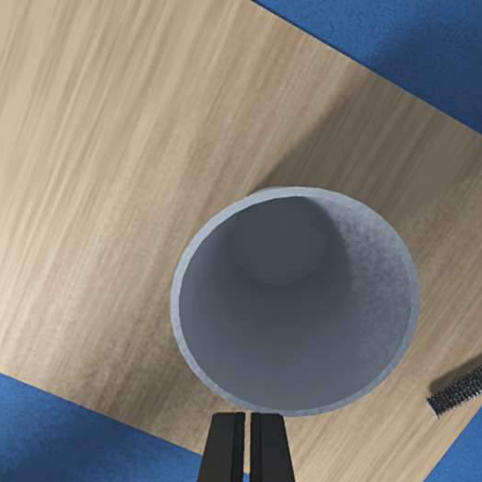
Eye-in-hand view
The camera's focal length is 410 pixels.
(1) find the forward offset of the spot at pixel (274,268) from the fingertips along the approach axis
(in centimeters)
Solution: around 15.9 centimeters
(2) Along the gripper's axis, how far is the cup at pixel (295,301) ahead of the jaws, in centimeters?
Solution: around 13.8 centimeters
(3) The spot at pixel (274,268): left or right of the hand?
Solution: right
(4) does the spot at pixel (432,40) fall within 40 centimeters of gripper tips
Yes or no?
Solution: yes
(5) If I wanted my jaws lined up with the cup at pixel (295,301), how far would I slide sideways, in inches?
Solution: right by 0.9 inches
